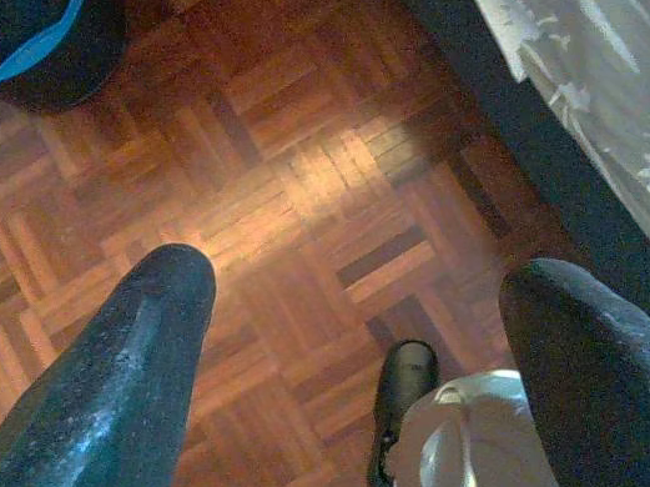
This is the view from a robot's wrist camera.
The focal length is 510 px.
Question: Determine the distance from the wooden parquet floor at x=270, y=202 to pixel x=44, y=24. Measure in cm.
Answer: 32.4 cm.

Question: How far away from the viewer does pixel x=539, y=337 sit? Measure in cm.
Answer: 8.8 cm.

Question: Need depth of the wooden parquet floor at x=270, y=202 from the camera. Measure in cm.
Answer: 69.1 cm.

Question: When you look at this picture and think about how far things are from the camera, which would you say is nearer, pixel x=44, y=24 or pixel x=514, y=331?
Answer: Pixel x=514, y=331.

